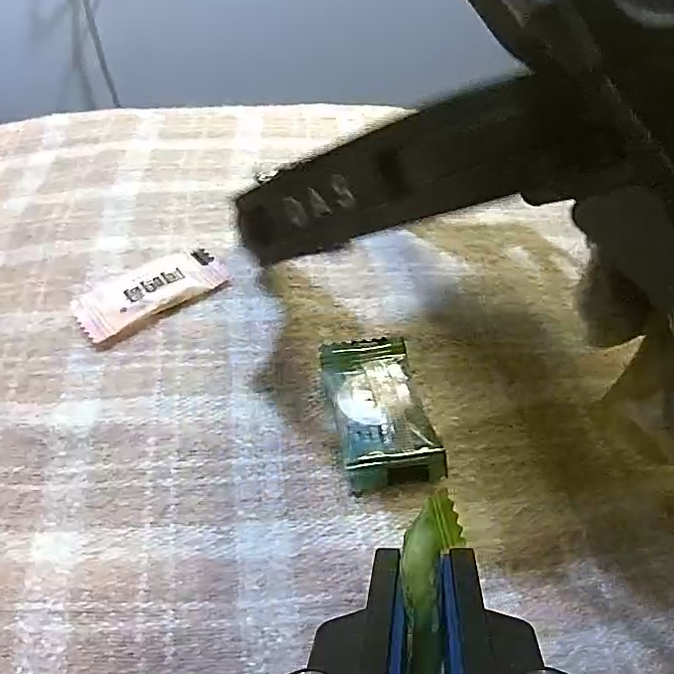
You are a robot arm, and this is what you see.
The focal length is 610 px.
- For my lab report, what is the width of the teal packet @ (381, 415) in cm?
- The span of the teal packet @ (381, 415) from edge to edge is 2.3 cm.
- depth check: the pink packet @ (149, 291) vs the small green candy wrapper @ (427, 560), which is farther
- Given the pink packet @ (149, 291) and the small green candy wrapper @ (427, 560), the farther one from the lens is the pink packet.
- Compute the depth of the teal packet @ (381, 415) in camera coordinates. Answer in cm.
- The camera depth at the teal packet @ (381, 415) is 15.4 cm.
